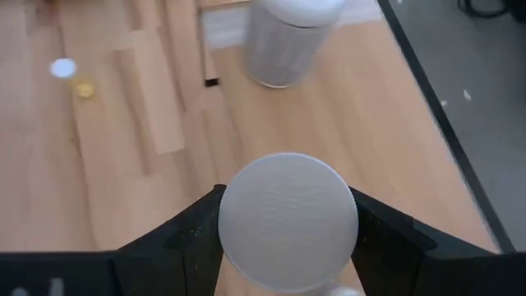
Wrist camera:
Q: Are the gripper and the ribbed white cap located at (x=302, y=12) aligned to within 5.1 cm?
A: No
